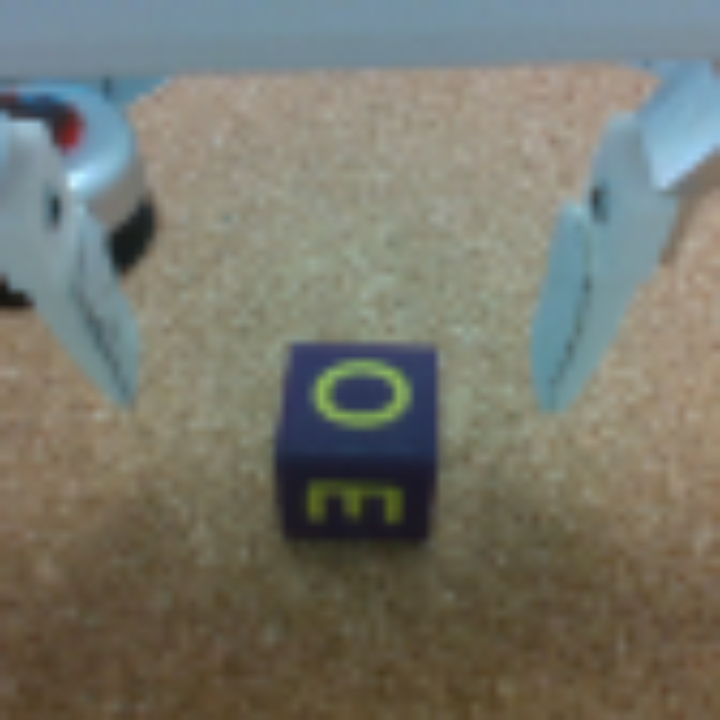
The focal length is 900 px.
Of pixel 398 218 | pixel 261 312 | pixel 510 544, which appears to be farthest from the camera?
pixel 398 218

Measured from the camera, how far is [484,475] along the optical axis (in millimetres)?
232

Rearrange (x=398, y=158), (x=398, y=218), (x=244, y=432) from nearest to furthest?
(x=244, y=432) < (x=398, y=218) < (x=398, y=158)

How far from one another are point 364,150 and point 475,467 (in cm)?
15.0

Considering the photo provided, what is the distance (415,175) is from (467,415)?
114 mm

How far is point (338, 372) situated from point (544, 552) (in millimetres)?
65

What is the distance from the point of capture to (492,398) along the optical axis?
9.84 inches

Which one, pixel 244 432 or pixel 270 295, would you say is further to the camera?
pixel 270 295

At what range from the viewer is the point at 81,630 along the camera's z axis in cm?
20.3

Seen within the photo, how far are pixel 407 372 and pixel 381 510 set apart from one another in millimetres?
32

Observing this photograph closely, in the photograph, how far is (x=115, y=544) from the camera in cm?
21.8

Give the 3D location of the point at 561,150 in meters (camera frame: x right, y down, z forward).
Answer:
(0.071, -0.078, 0.334)

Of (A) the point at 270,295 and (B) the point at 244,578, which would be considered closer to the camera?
(B) the point at 244,578

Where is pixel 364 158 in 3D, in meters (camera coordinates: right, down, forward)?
(-0.002, -0.075, 0.331)

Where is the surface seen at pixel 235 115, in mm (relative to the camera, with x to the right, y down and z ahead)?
(-51, -96, 351)

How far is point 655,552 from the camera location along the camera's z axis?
0.216 meters

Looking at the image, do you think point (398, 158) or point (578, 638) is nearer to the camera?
point (578, 638)

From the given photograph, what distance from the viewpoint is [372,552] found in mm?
216

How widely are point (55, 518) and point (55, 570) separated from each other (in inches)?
0.58

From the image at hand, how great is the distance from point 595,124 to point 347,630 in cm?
22.8

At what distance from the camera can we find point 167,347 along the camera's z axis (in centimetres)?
26.4

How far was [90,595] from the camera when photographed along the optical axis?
20.8cm

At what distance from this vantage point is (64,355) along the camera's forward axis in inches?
10.30
